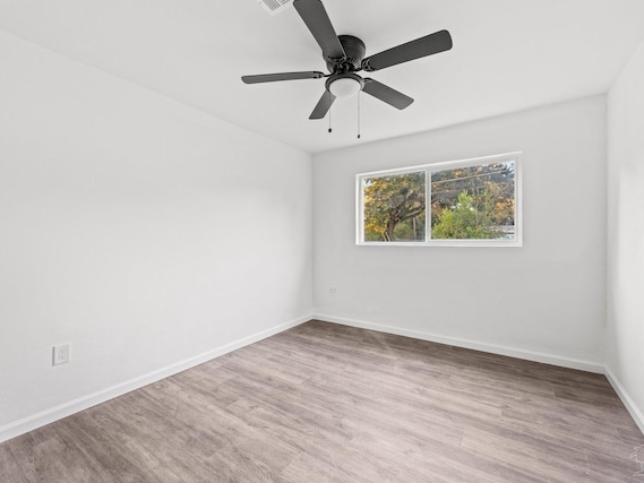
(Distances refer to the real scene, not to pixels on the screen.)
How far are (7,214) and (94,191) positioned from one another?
0.47 metres

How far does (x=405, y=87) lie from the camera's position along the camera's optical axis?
233 centimetres

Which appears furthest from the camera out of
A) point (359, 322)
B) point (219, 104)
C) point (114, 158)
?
point (359, 322)

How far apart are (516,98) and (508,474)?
2710 millimetres

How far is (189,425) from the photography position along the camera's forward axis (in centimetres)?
190

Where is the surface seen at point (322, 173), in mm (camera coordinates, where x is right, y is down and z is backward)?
(10, -964, -4201)

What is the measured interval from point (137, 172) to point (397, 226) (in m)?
2.75

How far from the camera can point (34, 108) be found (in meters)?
1.92

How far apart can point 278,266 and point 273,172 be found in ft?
3.81

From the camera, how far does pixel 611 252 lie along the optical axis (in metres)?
2.29

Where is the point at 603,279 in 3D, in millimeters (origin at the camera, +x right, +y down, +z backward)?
(2390, 325, -2426)

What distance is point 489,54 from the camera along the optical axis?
1900 millimetres

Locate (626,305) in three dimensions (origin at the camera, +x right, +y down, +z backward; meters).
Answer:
(2.15, 0.45, -2.01)

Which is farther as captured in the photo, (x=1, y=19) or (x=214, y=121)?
(x=214, y=121)

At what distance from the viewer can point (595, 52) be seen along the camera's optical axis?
186cm

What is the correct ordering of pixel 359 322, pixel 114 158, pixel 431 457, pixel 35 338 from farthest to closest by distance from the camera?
pixel 359 322
pixel 114 158
pixel 35 338
pixel 431 457

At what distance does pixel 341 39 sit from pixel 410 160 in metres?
1.97

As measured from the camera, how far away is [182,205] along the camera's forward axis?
106 inches

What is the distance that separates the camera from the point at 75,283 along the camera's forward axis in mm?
2073

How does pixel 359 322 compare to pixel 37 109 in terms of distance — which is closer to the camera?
pixel 37 109

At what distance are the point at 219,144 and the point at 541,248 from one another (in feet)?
10.7

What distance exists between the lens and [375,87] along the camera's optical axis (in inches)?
73.6

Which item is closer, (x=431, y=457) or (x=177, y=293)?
(x=431, y=457)
